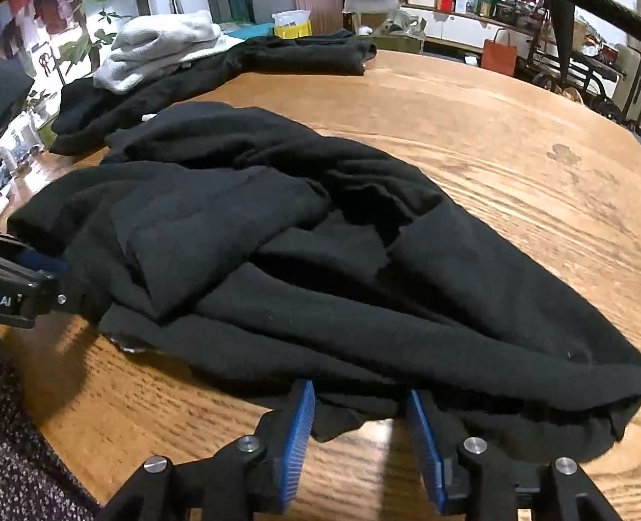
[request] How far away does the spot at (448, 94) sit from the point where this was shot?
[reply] 34.7 cm
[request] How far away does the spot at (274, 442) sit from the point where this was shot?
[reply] 7.5 cm
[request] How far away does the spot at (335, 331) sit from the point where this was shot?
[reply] 11.5 cm
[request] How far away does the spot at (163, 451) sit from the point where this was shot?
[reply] 11.3 cm
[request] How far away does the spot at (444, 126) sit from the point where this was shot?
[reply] 28.4 cm
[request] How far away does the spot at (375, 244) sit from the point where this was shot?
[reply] 14.5 cm
